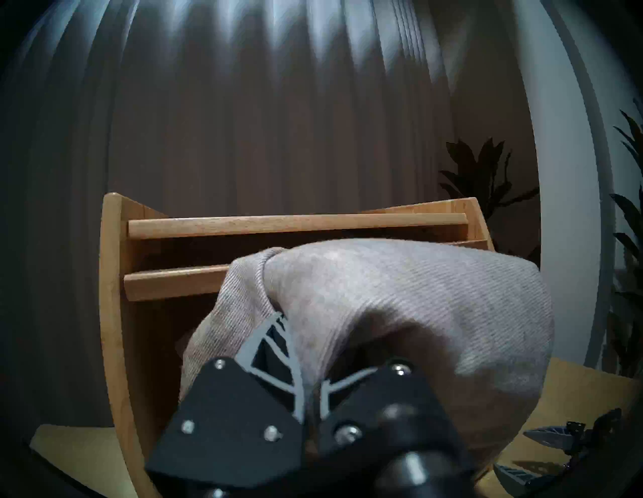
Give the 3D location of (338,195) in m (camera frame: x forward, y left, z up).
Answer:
(1.133, -0.099, 0.242)

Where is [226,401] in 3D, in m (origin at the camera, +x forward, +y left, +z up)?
(0.064, 0.026, -0.043)

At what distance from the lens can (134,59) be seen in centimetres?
76.5

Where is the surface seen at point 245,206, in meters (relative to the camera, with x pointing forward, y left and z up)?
(0.972, 0.290, 0.167)

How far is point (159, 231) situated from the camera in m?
0.169

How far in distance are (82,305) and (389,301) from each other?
106.8 cm

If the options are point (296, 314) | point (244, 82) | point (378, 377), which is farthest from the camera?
point (244, 82)

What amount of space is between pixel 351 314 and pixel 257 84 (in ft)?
3.925

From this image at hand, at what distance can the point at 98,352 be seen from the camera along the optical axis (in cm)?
72.6

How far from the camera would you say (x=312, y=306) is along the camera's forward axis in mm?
94

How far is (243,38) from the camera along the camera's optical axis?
37.77 inches

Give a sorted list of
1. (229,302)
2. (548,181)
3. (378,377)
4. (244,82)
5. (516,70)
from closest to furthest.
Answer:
(378,377) → (229,302) → (548,181) → (244,82) → (516,70)

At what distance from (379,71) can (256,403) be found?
5.316ft

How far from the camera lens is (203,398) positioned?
6.4 centimetres

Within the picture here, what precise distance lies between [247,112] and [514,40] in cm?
108.5

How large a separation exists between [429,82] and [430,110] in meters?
0.218

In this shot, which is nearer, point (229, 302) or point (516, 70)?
point (229, 302)

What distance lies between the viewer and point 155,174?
83.0 centimetres

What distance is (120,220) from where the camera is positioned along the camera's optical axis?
150mm

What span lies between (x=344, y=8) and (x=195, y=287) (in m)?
1.708

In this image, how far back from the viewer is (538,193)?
1.044 meters

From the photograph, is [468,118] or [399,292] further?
[468,118]
